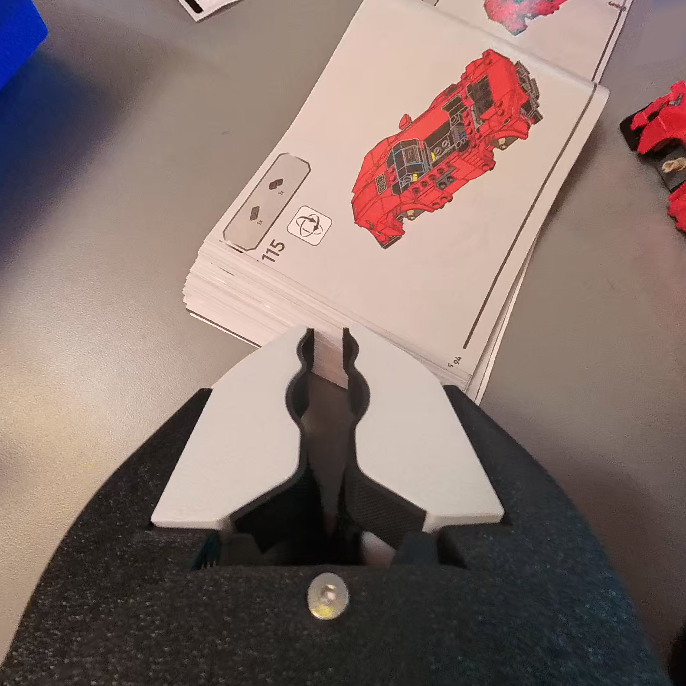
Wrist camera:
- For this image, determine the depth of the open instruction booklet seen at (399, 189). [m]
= 0.168
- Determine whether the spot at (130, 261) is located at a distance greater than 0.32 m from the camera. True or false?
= False
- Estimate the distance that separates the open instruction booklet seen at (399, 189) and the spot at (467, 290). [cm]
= 5.7
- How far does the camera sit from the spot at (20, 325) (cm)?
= 13.6
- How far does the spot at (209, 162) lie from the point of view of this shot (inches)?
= 6.6
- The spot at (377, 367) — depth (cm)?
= 10.3
